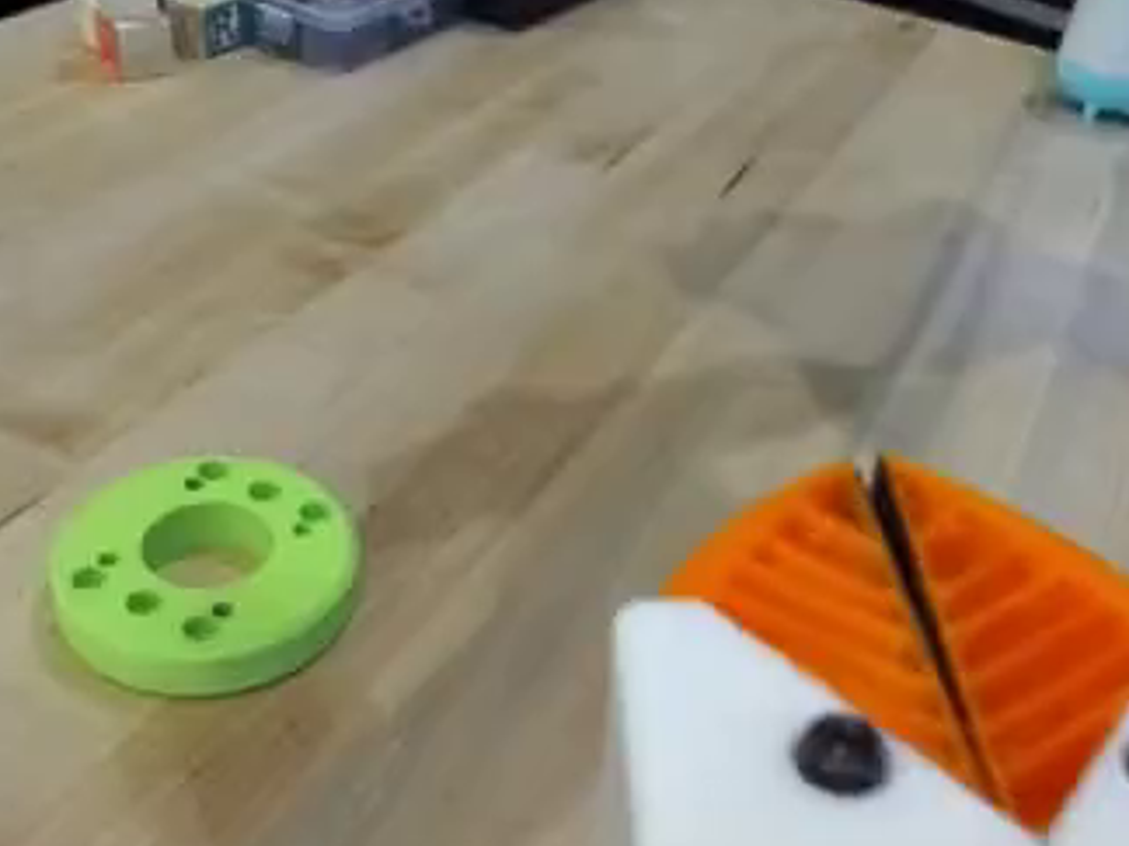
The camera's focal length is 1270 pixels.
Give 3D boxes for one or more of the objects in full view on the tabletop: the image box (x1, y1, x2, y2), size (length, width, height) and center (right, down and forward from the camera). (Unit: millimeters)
1. green plastic ring: [49, 456, 359, 696], [83, 81, 20], [-105, 48, 375] mm

